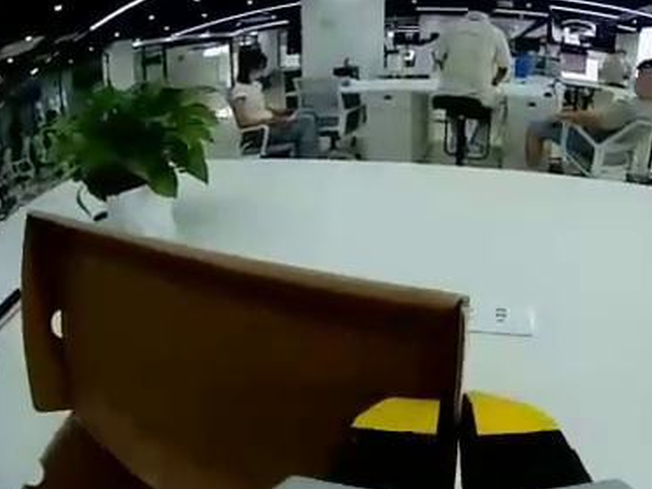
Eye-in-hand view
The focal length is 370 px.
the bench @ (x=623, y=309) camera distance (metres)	0.36
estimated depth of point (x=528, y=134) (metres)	2.31
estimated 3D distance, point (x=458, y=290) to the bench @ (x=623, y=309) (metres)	0.23
